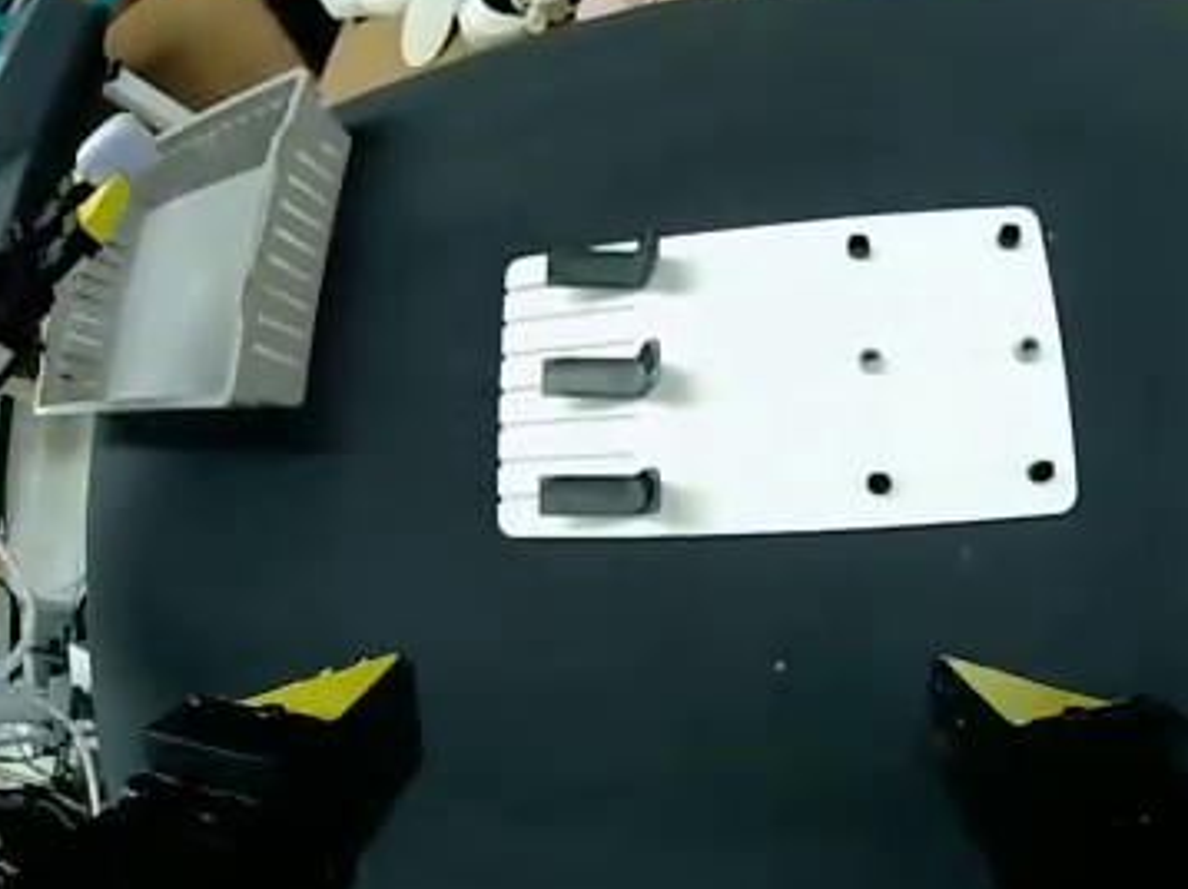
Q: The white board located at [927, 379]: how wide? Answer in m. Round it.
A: approx. 0.16 meters
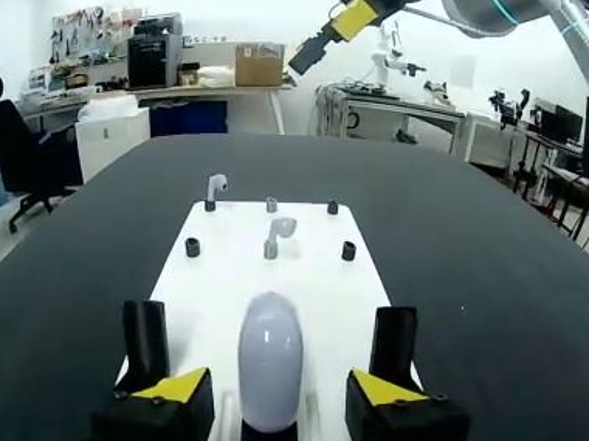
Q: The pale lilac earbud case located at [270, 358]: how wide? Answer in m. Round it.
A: approx. 0.02 meters
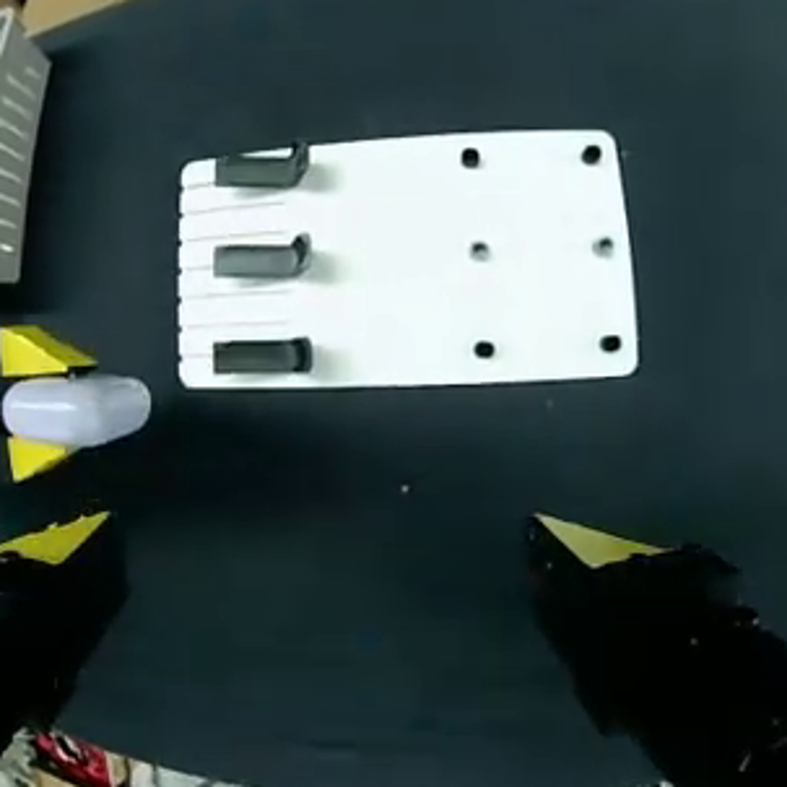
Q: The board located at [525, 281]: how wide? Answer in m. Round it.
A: approx. 0.16 meters
